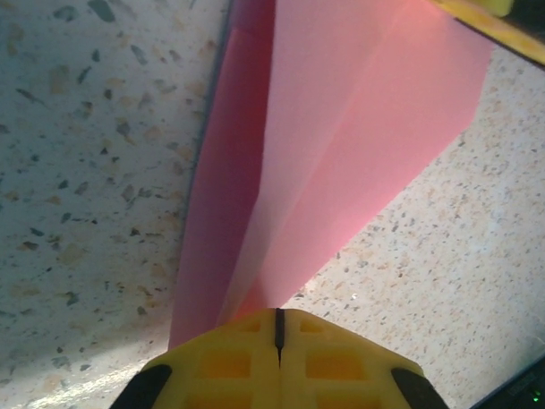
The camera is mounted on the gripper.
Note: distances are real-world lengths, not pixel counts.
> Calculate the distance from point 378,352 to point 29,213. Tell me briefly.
Close to 74 mm.
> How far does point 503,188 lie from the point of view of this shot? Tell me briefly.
It's roughly 168 mm from the lens.
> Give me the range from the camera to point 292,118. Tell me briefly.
Roughly 93 mm from the viewpoint.
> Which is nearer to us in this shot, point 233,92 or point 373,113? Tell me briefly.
Point 233,92 is nearer.
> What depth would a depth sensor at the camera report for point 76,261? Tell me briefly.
Roughly 77 mm.
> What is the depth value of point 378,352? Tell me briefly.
Maybe 68 mm.
